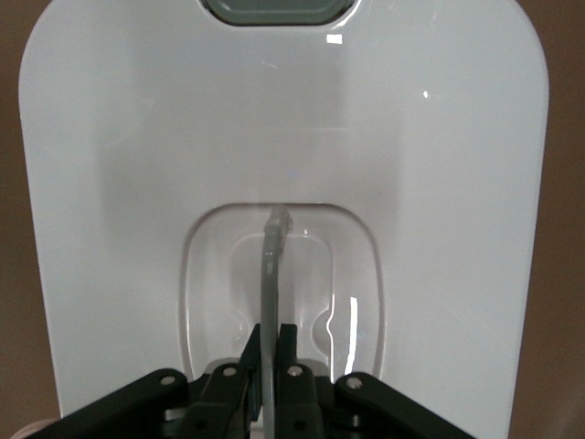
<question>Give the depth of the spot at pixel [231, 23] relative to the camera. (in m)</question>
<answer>About 0.144 m from the camera.</answer>
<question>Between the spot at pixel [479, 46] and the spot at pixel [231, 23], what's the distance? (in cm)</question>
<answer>My estimate is 10.1 cm.</answer>
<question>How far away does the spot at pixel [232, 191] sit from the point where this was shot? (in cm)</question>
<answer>Somewhere near 16.0 cm.</answer>
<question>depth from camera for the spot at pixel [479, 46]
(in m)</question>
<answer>The depth is 0.142 m.</answer>
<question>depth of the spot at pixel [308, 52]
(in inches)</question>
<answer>It's 5.8 in away.</answer>
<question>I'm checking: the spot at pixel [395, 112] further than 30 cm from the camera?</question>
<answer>Nope.</answer>
